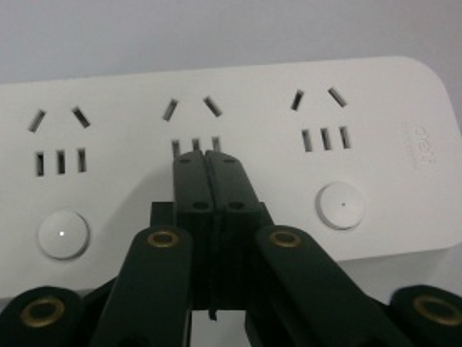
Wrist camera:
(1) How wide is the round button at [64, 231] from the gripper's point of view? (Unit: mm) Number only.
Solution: 14
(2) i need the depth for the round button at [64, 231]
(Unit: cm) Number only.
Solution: 11
